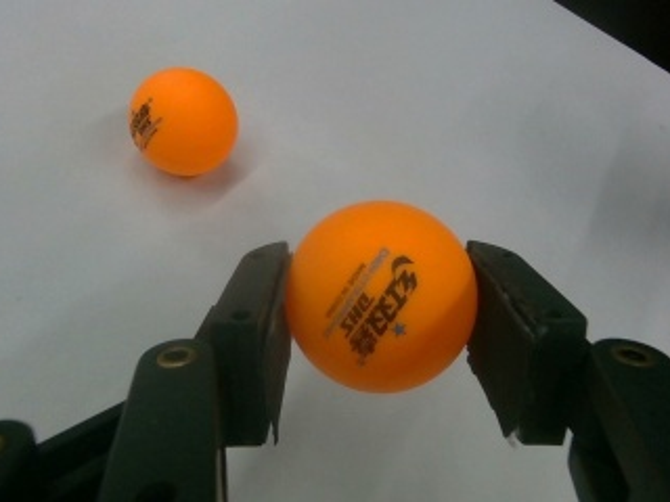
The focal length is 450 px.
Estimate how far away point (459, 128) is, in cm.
25.3
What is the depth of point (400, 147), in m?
0.231
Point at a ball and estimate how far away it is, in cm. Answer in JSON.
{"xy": [380, 300], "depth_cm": 7.0}
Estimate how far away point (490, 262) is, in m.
0.081
